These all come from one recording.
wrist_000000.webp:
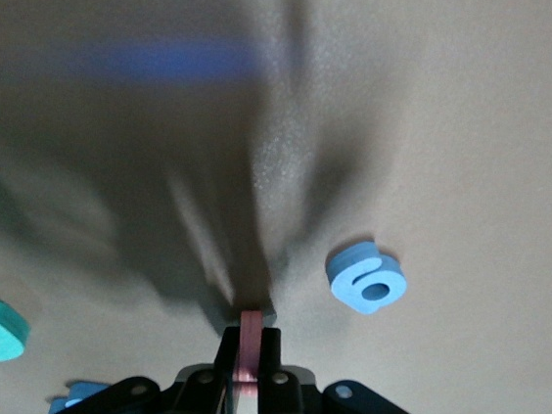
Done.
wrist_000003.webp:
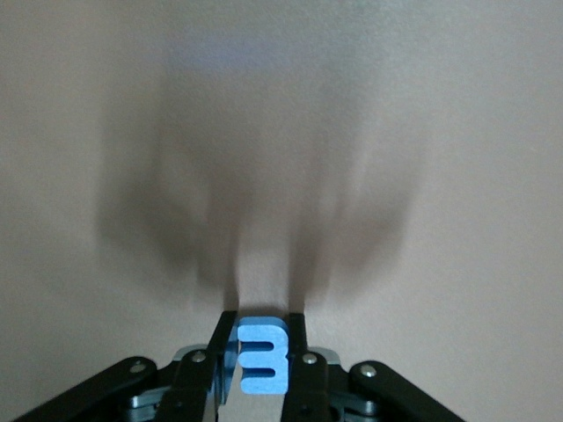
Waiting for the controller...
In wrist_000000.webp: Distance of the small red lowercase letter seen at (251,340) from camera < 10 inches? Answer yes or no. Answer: yes
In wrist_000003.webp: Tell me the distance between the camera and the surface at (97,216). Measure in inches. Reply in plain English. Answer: That's 6.0 inches.
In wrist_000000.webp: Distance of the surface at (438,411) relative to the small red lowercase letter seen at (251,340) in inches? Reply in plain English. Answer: The distance is about 8.1 inches.
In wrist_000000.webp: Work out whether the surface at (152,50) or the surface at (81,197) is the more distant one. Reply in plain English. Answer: The surface at (81,197).
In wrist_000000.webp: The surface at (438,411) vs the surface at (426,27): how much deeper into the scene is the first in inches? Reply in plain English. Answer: 7.2 inches more distance.
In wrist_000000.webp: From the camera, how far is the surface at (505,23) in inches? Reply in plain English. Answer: 3.5 inches.
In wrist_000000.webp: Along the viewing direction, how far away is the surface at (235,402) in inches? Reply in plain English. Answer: It's about 5.4 inches away.
